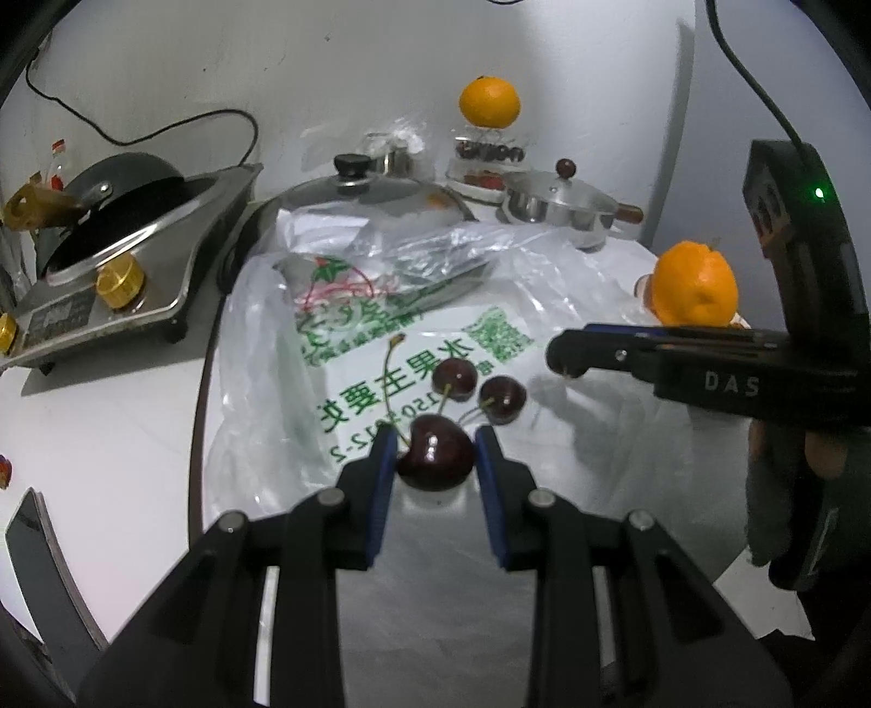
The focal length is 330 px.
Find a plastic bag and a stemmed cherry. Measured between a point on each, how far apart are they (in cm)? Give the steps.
Plastic bag: at (381, 305), depth ≈ 24.5 cm
Stemmed cherry: at (436, 463), depth ≈ 10.3 cm
Difference in the image plane ≈ 8.1 cm
Depth difference = 24.5 - 10.3 = 14.2 cm
Straight-line distance = √(difference in the image plane² + depth difference²) = √(8.1² + 14.2²) = 16.3 cm
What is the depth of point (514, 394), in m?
0.188
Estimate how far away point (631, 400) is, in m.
0.210
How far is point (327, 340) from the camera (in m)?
0.225
